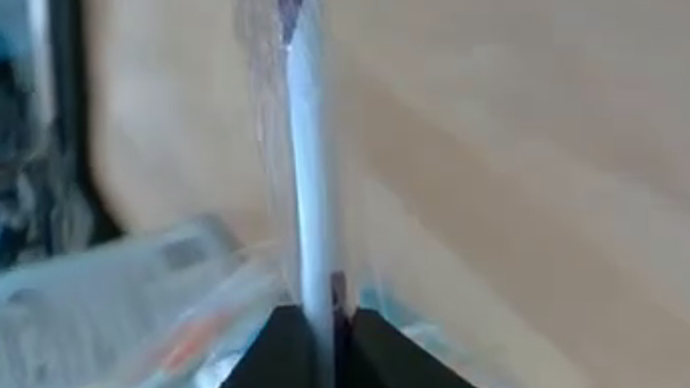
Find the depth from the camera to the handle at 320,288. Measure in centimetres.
10

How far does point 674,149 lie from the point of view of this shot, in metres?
0.21

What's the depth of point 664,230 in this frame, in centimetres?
22

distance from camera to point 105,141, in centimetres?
64

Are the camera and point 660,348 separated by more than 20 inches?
no

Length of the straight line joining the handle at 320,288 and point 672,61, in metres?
0.15

